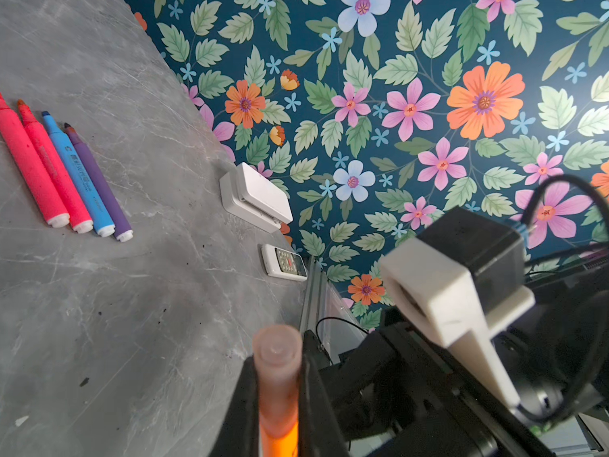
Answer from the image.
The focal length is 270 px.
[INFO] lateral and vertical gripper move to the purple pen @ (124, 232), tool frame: 147mm left, 40mm down.
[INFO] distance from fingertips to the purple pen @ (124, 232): 226mm.
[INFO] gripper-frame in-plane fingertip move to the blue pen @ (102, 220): 158mm left, 23mm down.
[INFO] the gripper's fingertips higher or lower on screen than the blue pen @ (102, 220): Lower.
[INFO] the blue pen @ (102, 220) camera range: 244mm.
